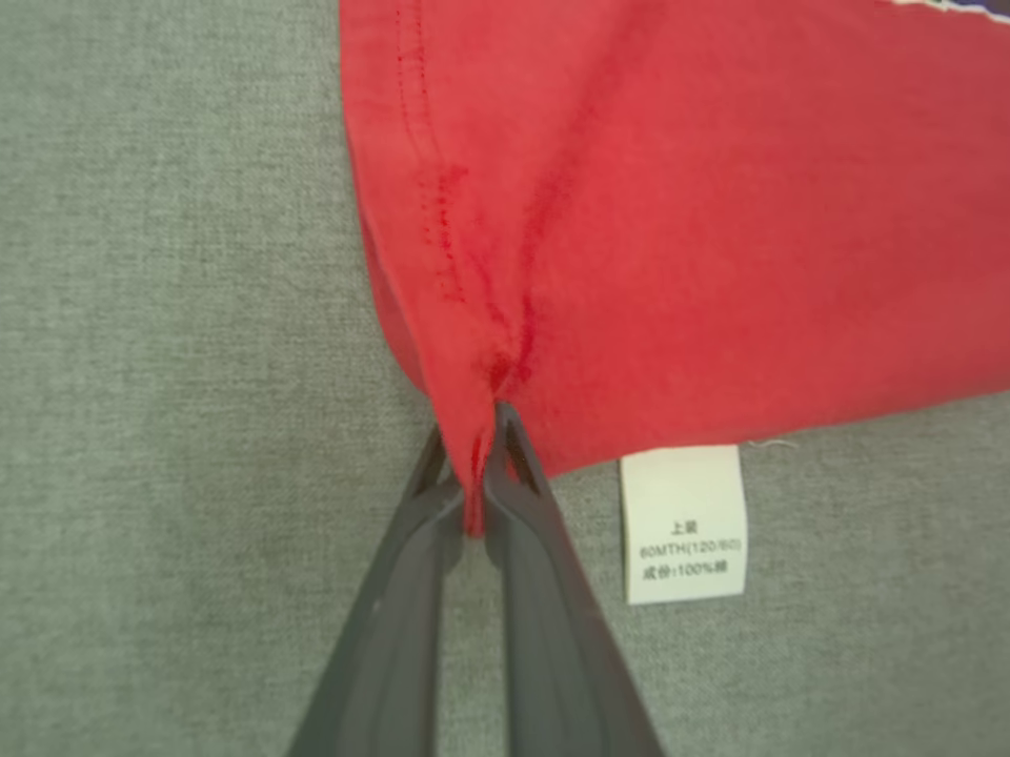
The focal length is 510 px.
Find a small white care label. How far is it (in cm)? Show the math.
Pixel: (678, 482)
Endpoints: (680, 448), (689, 599)
Apparent span = sqrt((689 - 680)^2 + (599 - 448)^2) = 151 px
Physical span: about 2.9 cm
Depth = focal length * physical span / apparent span = 510 * 2.9 / 151 = 9.8 cm
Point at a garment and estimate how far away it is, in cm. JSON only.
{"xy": [748, 219], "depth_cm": 11.4}
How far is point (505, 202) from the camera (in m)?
0.10
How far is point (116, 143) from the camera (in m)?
0.10
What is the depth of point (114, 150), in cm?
10.0
